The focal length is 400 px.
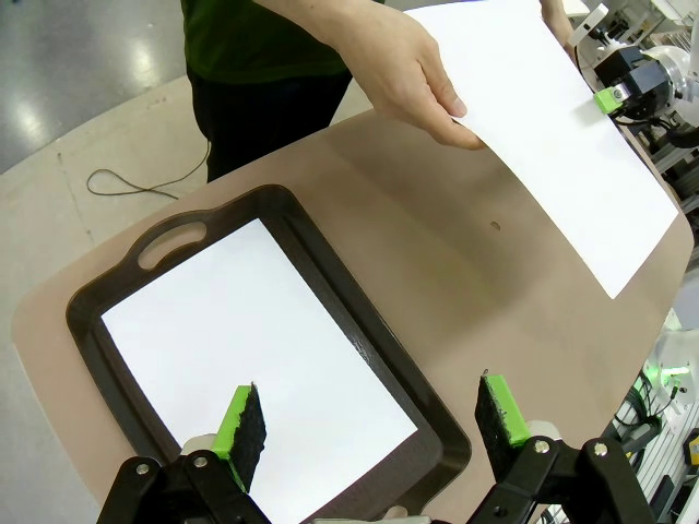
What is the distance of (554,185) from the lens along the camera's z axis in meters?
0.31

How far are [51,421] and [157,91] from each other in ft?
5.07

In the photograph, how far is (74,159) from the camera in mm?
1268

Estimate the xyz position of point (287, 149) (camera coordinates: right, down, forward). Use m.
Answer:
(-0.078, -0.151, 0.485)

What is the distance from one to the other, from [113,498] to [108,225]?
1.42m

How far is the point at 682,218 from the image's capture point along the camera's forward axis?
0.71 m

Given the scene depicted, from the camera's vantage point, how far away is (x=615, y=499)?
0.07 metres

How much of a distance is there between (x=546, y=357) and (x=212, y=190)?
0.48 metres

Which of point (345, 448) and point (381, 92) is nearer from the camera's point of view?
point (381, 92)

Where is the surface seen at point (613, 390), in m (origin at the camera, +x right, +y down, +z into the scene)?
(0.414, 0.192, 0.504)

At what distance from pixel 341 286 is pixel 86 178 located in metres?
1.34

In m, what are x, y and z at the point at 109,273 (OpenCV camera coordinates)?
(-0.249, 0.006, 0.360)

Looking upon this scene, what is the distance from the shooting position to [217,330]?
0.39m

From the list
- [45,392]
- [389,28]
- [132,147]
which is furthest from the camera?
[132,147]

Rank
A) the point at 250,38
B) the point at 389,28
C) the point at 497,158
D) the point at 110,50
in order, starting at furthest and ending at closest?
the point at 110,50 > the point at 497,158 > the point at 250,38 > the point at 389,28

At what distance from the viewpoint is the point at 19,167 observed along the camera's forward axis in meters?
1.19

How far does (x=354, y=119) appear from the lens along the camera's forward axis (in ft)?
1.73

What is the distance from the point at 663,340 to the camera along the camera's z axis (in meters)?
0.72

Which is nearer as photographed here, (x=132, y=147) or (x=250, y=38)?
(x=250, y=38)

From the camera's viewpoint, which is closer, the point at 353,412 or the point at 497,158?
the point at 353,412

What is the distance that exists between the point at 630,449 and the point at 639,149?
2.141 feet

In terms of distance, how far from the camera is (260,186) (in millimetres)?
430

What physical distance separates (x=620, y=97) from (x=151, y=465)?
45.6 centimetres
